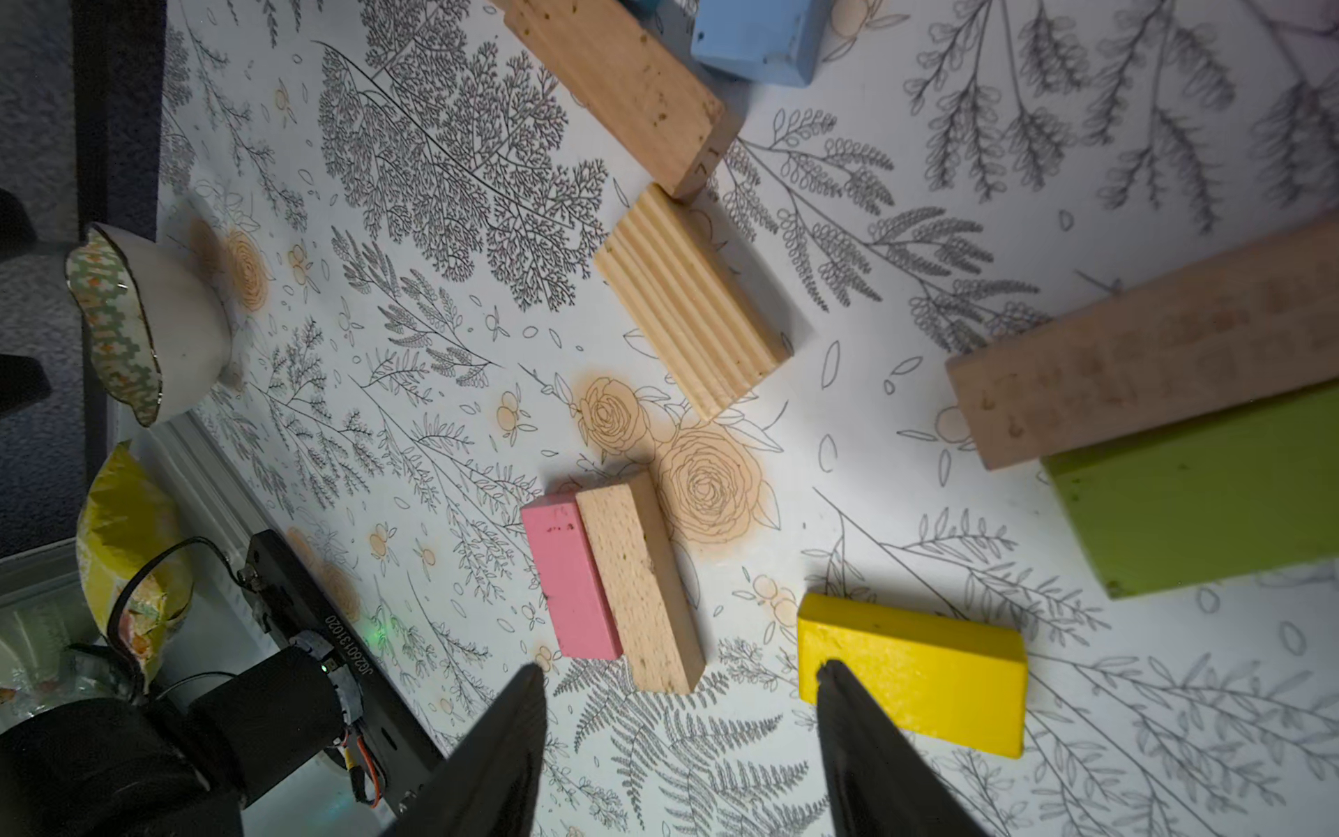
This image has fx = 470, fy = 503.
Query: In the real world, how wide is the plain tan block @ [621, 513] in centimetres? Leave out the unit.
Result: 2.8
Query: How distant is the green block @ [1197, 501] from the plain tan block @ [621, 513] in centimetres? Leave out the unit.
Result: 14.5
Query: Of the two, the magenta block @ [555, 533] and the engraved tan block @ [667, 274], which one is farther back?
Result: magenta block
